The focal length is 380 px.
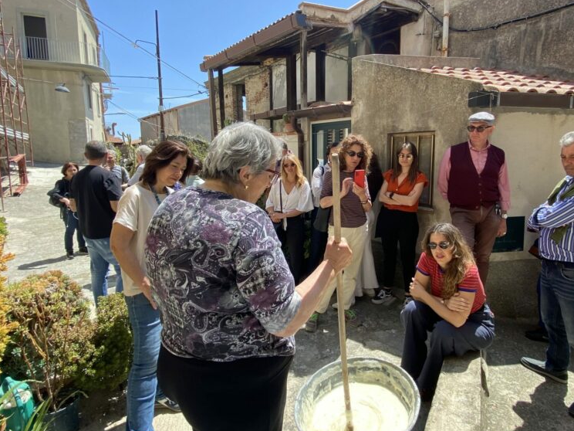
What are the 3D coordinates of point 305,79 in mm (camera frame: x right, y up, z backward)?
(394, 2738, -7496)

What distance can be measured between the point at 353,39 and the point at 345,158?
17.3 ft

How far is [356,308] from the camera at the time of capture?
4.52m

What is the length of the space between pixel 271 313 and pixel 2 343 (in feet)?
5.89

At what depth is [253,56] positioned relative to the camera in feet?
30.2

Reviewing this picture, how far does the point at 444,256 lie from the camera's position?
2.66m

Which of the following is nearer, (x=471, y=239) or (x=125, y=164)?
(x=471, y=239)

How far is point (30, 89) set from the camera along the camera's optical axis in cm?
1974

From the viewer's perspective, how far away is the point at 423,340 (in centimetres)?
287

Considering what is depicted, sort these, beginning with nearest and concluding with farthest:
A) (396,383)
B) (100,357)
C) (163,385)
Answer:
(163,385) → (396,383) → (100,357)

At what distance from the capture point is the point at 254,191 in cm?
151

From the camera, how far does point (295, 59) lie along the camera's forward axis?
29.4 ft

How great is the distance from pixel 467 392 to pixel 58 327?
2.82m

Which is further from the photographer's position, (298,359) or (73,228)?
(73,228)

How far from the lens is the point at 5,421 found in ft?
8.03

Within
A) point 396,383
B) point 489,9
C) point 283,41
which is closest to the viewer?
point 396,383

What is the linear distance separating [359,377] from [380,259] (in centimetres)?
296

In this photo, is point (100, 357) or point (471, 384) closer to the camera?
point (471, 384)

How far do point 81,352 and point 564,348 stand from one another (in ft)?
12.2

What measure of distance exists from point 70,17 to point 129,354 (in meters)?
22.5

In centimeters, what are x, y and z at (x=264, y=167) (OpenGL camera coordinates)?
(-8, 19, -149)

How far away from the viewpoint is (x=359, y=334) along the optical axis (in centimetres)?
398

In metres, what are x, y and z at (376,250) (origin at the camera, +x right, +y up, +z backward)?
(1.26, -0.48, -5.24)
